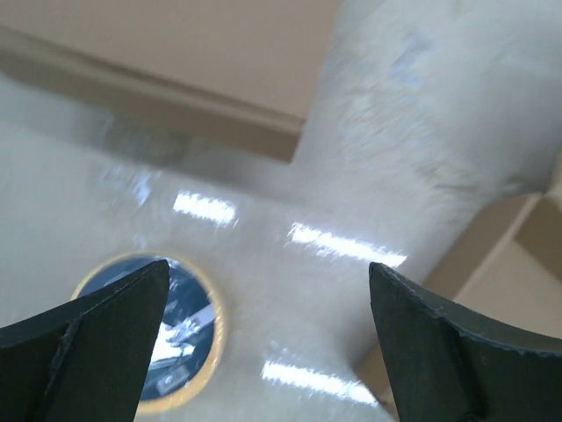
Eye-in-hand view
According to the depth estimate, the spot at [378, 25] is 31.6 cm from the camera.
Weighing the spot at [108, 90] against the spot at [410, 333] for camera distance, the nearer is the spot at [410, 333].
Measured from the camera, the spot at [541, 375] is 5.0 cm away.
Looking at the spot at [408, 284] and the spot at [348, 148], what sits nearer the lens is the spot at [408, 284].
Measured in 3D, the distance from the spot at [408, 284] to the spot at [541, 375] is 6.4 cm.
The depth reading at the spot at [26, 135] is 27.4 cm.
